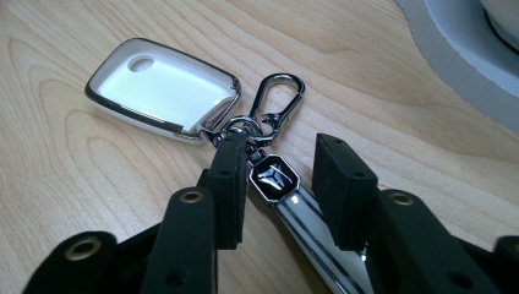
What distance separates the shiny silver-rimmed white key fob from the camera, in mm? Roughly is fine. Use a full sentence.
From the lens, the shiny silver-rimmed white key fob is about 123mm away.
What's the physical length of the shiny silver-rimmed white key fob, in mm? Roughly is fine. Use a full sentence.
Measured along its longest side, the shiny silver-rimmed white key fob is about 65mm.
